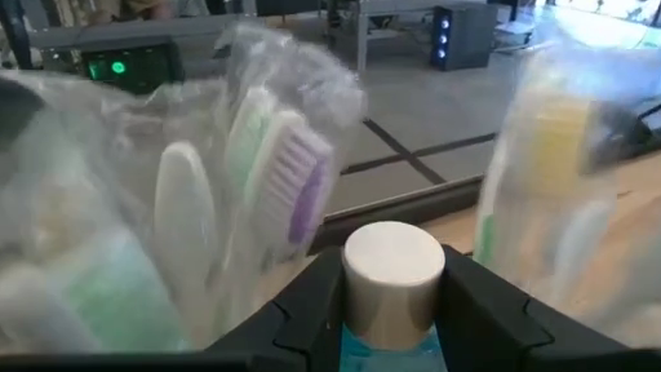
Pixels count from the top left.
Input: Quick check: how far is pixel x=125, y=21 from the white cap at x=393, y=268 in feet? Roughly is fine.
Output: 10
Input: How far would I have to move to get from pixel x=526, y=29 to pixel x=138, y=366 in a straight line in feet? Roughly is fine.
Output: 16
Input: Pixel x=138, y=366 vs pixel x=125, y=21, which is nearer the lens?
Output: pixel x=138, y=366
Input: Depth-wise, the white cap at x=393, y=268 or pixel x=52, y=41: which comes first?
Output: white cap at x=393, y=268
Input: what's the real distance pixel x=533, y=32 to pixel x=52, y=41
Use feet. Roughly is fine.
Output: 13
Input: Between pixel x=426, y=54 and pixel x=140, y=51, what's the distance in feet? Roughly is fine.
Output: 8
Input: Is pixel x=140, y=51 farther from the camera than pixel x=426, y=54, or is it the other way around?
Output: pixel x=426, y=54
